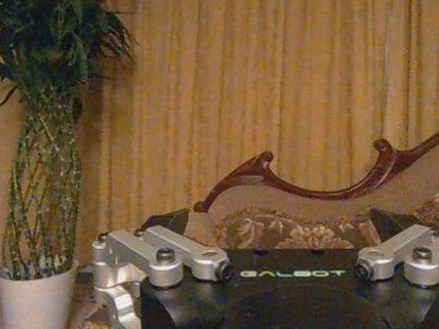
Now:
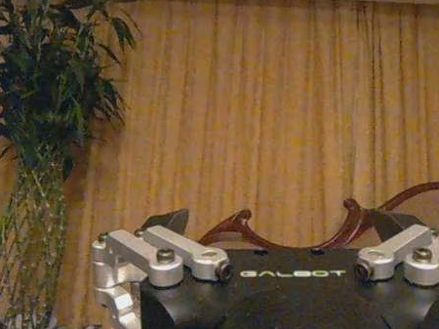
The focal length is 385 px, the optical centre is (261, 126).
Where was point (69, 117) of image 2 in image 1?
[73, 55]
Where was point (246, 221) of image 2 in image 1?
[267, 163]
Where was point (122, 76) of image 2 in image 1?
[129, 8]
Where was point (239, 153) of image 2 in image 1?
[260, 91]
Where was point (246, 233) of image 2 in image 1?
[268, 177]
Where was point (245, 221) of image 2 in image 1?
[266, 163]
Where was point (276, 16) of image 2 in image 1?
out of view
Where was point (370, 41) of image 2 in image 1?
out of view
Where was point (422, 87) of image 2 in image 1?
out of view
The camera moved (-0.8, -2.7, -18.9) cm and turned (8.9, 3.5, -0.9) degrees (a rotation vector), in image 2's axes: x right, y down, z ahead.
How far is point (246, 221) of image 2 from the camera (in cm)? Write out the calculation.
In image 1: (267, 163)
Lens distortion: small
With the camera's turn undone = (267, 163) rotated by (-8.9, -3.5, 0.9) degrees = (242, 225)
Shift in x = 242 − 246 = -4 px, too small to triangulate
Depth ≈ 201.3 cm
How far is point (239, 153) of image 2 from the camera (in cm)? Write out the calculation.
In image 1: (260, 91)
Lens distortion: small
With the camera's turn undone = (260, 91) rotated by (-8.9, -3.5, 0.9) degrees = (237, 151)
Shift in x = 237 − 239 = -2 px, too small to triangulate
Depth ≈ 257.3 cm
